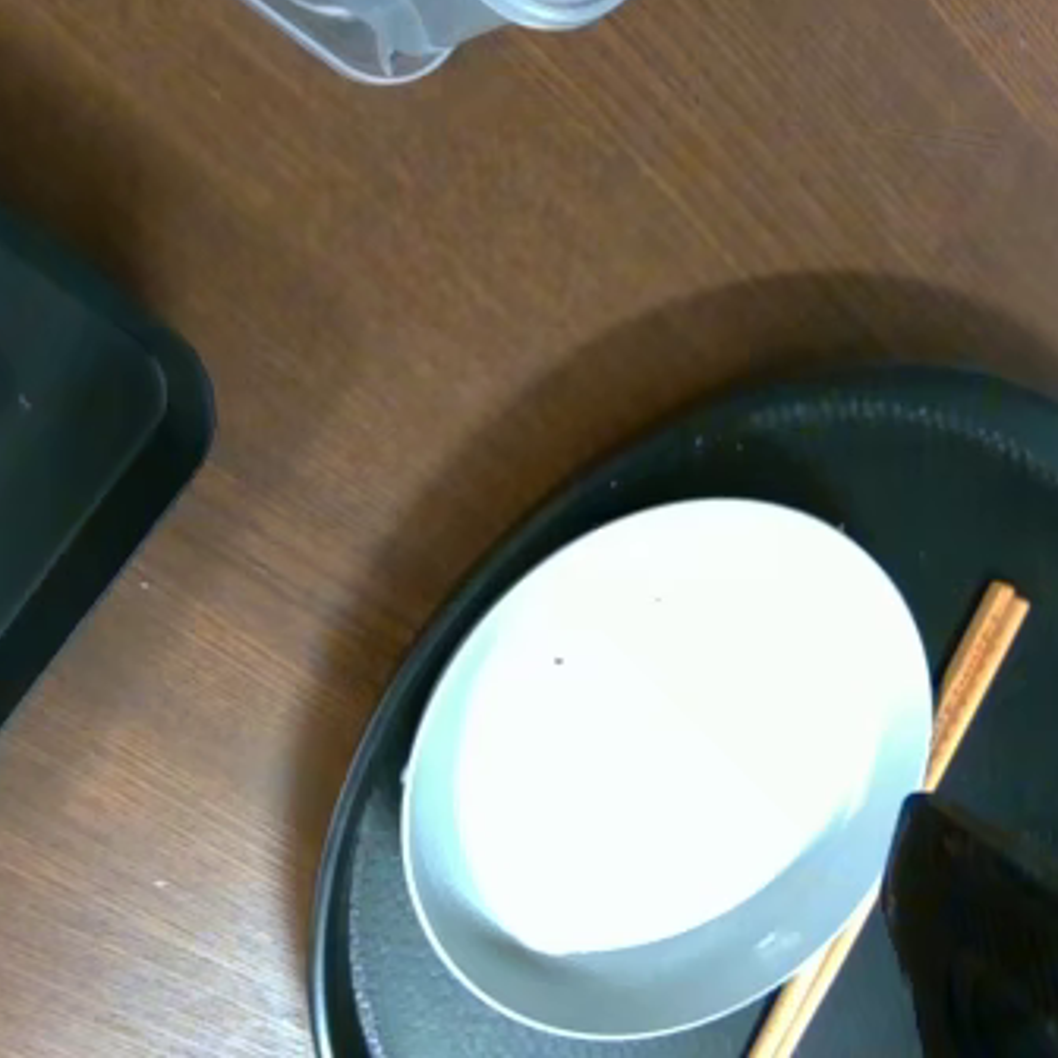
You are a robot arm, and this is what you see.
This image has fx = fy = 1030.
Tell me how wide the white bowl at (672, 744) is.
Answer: 0.190 meters
